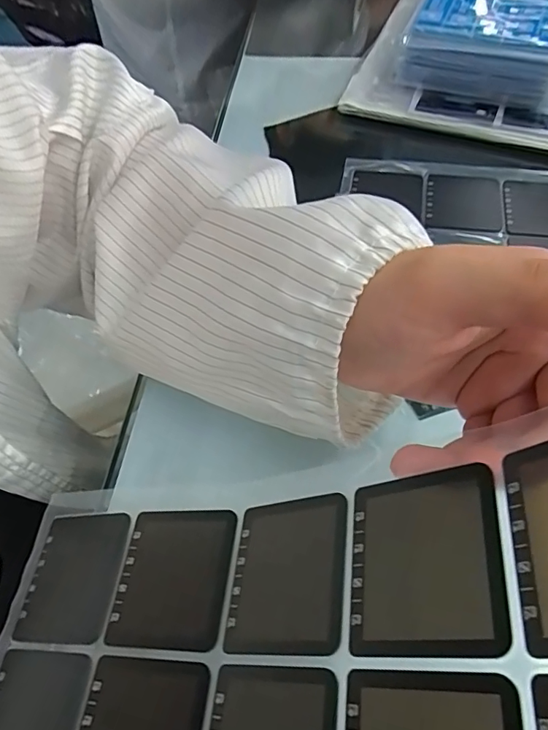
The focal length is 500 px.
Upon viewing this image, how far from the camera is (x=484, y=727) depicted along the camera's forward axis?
4.38 inches

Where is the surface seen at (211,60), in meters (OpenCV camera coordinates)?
(-0.096, -0.477, 0.865)

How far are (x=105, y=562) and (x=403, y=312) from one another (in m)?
0.17

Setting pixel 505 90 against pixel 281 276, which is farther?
pixel 505 90

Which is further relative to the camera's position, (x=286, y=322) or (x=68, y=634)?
(x=68, y=634)

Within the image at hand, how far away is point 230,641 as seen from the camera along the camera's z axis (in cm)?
17.2

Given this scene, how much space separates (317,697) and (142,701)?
7.1 cm

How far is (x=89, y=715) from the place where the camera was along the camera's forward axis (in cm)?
17.4

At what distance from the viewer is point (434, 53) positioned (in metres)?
0.38

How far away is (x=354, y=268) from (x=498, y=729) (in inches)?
5.22

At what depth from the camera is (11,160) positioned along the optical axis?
254 mm

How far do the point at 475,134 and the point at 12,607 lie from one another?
41.5 centimetres

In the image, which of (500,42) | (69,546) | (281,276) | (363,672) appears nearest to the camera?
(363,672)

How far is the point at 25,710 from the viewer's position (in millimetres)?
189

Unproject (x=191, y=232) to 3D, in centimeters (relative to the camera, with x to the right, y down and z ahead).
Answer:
(-3.7, -6.0, 24.3)

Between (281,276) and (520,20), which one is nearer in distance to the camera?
(281,276)

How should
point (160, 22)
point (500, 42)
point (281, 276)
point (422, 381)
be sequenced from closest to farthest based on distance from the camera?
point (281, 276) → point (422, 381) → point (500, 42) → point (160, 22)

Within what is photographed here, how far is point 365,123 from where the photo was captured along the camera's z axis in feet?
1.36

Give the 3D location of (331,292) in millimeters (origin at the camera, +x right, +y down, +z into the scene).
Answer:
(19, -23, 165)

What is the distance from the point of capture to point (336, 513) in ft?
0.58

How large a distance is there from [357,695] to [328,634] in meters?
0.02

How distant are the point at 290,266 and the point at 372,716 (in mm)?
139

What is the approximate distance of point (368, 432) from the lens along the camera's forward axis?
0.756 ft
